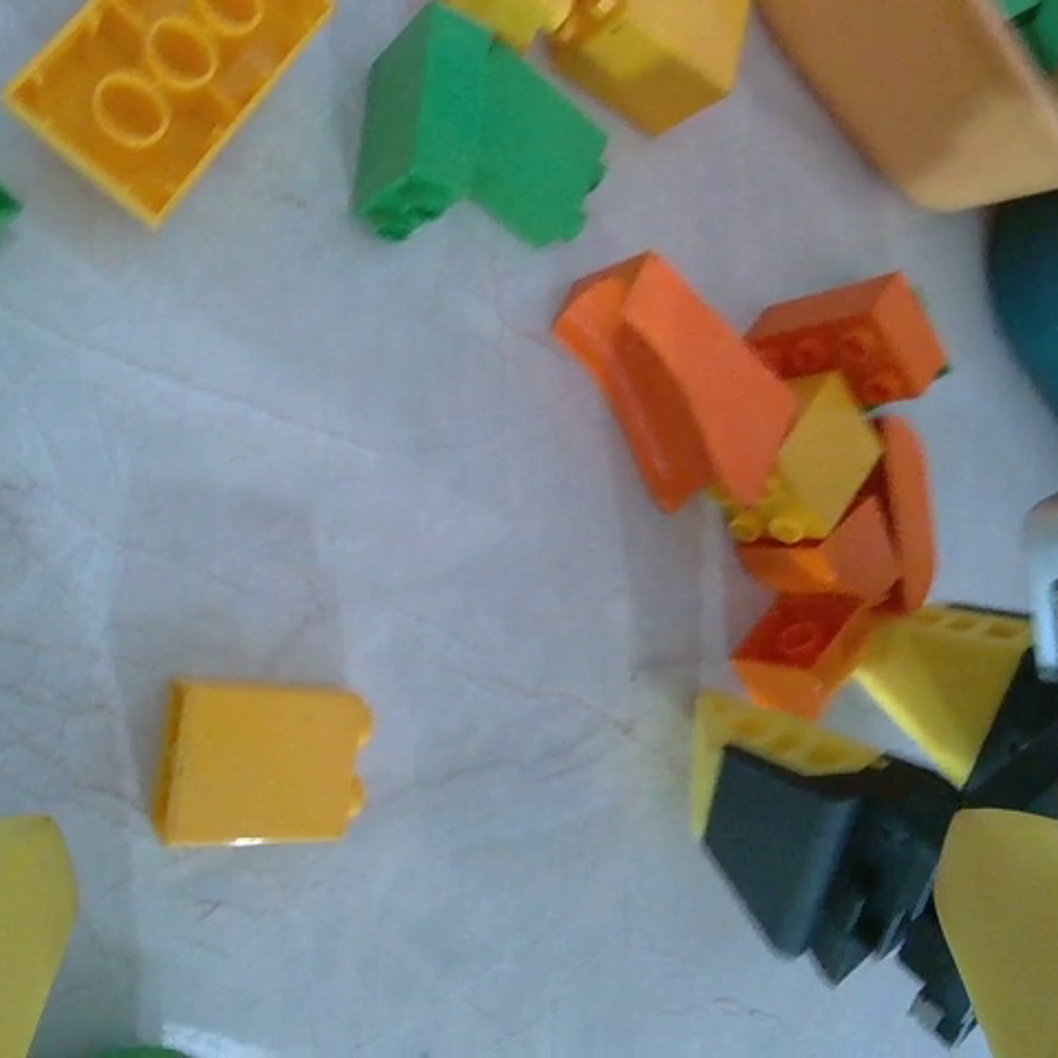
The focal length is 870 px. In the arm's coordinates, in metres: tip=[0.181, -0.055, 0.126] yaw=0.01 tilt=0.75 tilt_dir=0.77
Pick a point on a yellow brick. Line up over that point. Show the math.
Yellow brick: at (256, 772)
Going straight down, the gripper lands at: (230, 723)
Offset right in the picture ~ 0.006 m
Offset up in the picture ~ -0.011 m
Picture right, in the arm's axes = (cos(yaw), sin(yaw)) = (cos(0.01), sin(0.01)) = (1.000, 0.010)
Picture up, in the arm's axes = (-sin(yaw), cos(yaw)) = (-0.010, 1.000)
Move = offset right * picture right + offset up * picture up = 0.006 * (1.000, 0.010) + (-0.011) * (-0.010, 1.000) = (0.006, -0.011) m
Target = tip + move = (0.181, -0.055) + (0.006, -0.011) = (0.187, -0.066) m
Length of the move = sqrt(0.006**2 + (-0.011)**2) = 0.013 m
Lined up to begin with (within 0.02 m)? 0.013 < 0.02, so yes
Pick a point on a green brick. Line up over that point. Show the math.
Green brick: at (424, 111)
Going straight down, the gripper lands at: (230, 723)
Offset right in the picture ~ 0.033 m
Offset up in the picture ~ 0.126 m
Picture right, in the arm's axes = (cos(yaw), sin(yaw)) = (cos(0.01), sin(0.01)) = (1.000, 0.010)
Picture up, in the arm's axes = (-sin(yaw), cos(yaw)) = (-0.010, 1.000)
Move = offset right * picture right + offset up * picture up = 0.033 * (1.000, 0.010) + 0.126 * (-0.010, 1.000) = (0.032, 0.126) m
Target = tip + move = (0.181, -0.055) + (0.032, 0.126) = (0.213, 0.071) m
Length of the move = sqrt(0.032**2 + 0.126**2) = 0.130 m
Lined up to begin with (within 0.02 m)? 0.130 >= 0.02, so no
